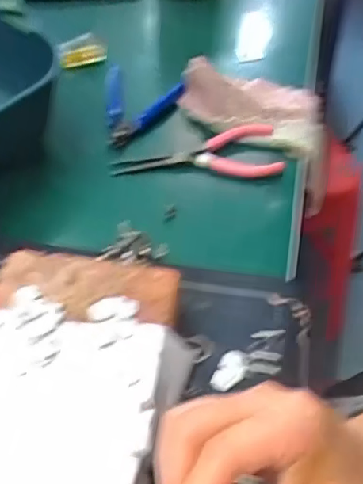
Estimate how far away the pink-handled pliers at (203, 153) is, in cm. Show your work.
Edge pixels: (111, 166), (285, 166)
Actual size across the line of sight ≈ 14.8 cm
Apparent size = 285 - 111 = 174 px
Focal length ≈ 510 px
Depth = focal length × actual size / apparent size = 510 × 14.8 / 174 = 43.4 cm
